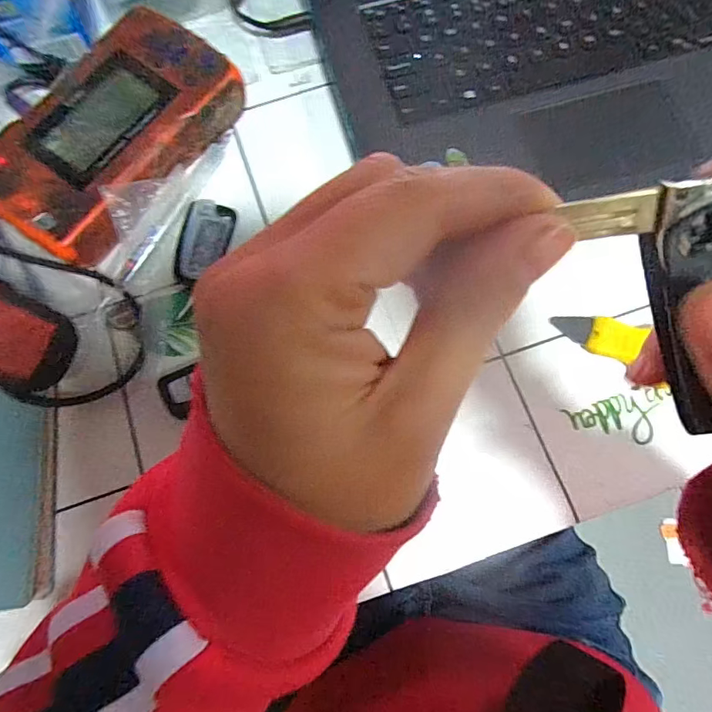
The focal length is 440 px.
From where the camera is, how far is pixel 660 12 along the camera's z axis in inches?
12.60

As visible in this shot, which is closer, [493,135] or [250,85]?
[493,135]

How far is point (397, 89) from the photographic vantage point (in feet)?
1.021

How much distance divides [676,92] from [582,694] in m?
0.382

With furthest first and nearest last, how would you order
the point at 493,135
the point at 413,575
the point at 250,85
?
the point at 250,85
the point at 493,135
the point at 413,575

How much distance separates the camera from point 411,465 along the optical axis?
0.089 m

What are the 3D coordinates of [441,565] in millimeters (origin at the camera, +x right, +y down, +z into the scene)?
(49, 121, 250)

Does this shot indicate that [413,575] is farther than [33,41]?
No

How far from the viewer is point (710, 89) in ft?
1.014

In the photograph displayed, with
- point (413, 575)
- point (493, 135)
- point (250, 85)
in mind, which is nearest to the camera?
point (413, 575)

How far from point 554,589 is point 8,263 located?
0.455m

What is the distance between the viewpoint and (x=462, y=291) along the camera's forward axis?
0.088 meters

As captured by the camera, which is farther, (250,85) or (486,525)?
(250,85)

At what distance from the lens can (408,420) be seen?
8.6 centimetres

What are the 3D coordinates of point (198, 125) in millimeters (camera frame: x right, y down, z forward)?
(-105, -153, 294)

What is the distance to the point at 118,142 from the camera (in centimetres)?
28.1

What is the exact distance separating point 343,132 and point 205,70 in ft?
0.321

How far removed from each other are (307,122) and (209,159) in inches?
3.03

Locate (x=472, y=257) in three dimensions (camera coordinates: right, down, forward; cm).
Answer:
(2.3, -1.9, 8.7)

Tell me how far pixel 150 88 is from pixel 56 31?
0.274 feet

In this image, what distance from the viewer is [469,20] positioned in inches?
12.63

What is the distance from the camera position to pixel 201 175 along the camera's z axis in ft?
1.012

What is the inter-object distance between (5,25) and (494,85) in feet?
1.084
